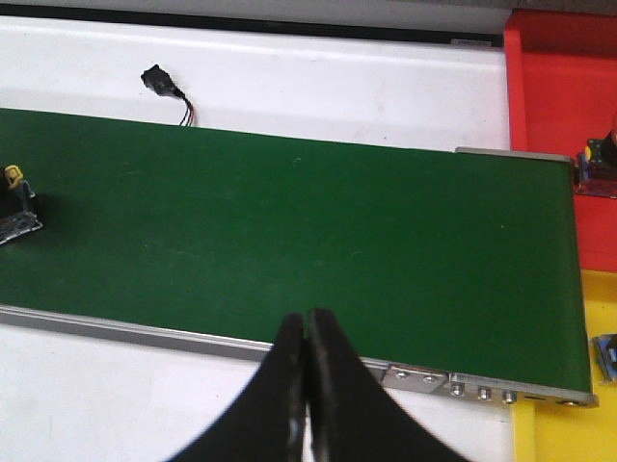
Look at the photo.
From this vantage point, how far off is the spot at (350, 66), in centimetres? 46.0 centimetres
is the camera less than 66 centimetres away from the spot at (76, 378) yes
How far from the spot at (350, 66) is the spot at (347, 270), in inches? 9.6 inches
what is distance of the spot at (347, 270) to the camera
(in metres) 0.296 metres
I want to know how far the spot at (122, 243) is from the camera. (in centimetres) 31.1 centimetres
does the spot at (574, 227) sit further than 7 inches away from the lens yes
